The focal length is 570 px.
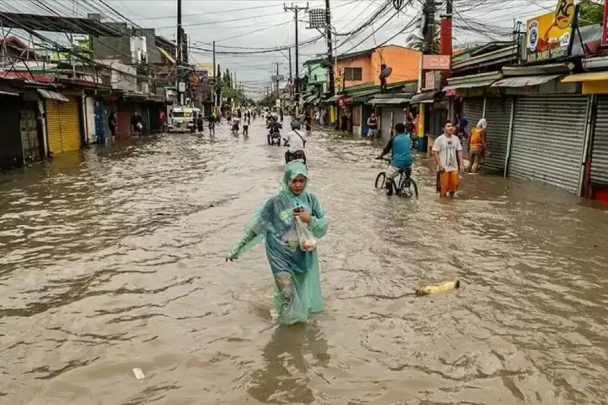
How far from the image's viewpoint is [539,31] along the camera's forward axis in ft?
45.7

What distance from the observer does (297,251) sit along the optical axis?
5223mm

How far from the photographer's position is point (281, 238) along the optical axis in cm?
522

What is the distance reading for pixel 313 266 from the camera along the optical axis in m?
5.39

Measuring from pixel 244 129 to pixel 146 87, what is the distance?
13.8m

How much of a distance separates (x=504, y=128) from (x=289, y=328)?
13.1 m

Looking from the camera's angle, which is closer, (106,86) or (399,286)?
(399,286)

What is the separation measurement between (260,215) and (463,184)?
1057 centimetres

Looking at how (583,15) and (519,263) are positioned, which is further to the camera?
(583,15)

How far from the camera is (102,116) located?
31.9 meters

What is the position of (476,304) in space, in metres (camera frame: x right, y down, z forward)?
(1.85, 1.10, 6.09)

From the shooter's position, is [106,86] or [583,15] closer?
[583,15]

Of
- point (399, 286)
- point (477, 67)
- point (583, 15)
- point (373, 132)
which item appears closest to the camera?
point (399, 286)

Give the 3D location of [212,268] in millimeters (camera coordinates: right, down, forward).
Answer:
(-1226, 889, 7582)

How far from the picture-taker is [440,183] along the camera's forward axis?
41.7 feet

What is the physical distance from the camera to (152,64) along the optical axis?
56250 mm

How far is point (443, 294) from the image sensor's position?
21.2 feet

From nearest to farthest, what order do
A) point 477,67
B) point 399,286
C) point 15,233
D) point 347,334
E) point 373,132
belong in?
point 347,334, point 399,286, point 15,233, point 477,67, point 373,132

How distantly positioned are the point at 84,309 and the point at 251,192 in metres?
8.30

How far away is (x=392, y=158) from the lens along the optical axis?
40.8ft

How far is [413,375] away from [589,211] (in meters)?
8.04

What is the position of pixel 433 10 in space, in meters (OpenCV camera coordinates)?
(4.99, -7.36, 21.72)

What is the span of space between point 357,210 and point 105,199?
5.84m
